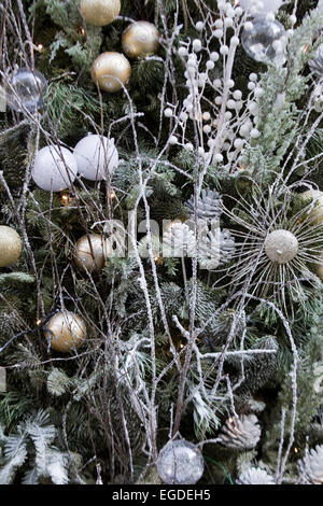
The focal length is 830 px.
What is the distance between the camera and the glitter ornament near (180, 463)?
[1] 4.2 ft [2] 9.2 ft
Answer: [1]
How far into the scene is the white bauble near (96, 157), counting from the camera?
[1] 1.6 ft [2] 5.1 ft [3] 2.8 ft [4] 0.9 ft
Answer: [2]
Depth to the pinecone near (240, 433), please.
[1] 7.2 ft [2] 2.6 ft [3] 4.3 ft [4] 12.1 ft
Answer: [3]
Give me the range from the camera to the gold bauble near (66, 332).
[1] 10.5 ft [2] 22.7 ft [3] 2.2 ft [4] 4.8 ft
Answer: [4]
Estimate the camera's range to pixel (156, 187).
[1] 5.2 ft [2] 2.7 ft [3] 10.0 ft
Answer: [1]
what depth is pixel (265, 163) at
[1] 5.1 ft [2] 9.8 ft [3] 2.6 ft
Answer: [1]
